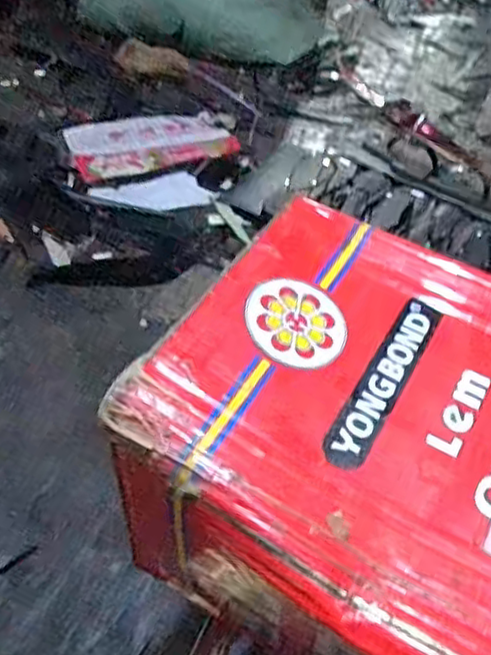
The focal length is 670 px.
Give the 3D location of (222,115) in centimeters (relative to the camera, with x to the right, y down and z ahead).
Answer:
(-4.8, -45.2, 144.9)

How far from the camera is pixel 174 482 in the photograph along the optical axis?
0.35 m

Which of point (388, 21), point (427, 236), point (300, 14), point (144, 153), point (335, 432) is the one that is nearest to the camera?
point (335, 432)

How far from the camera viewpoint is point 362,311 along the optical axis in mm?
435

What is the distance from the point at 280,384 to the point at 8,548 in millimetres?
528

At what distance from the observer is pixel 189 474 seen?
35.0cm

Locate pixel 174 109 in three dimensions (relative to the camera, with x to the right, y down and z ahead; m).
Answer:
(-0.150, -0.465, 1.456)

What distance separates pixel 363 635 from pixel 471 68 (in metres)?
1.67

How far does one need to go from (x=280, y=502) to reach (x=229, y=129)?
46.34 inches

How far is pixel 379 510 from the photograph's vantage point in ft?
1.17

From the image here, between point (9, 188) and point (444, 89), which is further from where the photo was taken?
point (444, 89)

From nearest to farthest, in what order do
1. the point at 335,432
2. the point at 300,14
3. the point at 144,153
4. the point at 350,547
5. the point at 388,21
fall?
1. the point at 350,547
2. the point at 335,432
3. the point at 144,153
4. the point at 300,14
5. the point at 388,21

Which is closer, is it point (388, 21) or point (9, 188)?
point (9, 188)

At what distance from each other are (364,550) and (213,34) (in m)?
1.42

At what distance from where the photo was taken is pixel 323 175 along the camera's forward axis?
122.8 centimetres

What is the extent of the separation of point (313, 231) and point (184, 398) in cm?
16.4

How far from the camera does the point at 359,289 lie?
17.53 inches

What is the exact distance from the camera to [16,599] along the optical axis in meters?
0.74

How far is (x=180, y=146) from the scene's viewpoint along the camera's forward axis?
135.2 cm

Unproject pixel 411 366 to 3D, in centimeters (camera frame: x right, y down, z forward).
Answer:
(10.4, 2.4, 41.3)

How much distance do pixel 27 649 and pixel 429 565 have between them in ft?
1.78

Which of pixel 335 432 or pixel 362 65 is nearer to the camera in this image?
pixel 335 432

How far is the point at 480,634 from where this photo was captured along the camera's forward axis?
31.3 cm
